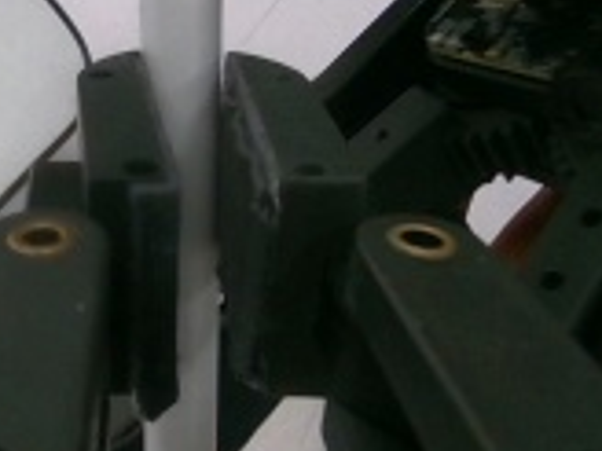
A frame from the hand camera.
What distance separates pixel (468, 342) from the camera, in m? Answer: 0.065 m.
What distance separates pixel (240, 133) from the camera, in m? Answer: 0.097 m.
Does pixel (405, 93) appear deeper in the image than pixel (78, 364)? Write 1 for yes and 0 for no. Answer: 1
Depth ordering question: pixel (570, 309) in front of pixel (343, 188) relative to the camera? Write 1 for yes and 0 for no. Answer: 0
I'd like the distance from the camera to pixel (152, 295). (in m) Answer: 0.083 m.
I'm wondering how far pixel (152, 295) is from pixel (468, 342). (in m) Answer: 0.034 m.
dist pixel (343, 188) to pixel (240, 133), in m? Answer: 0.021 m.
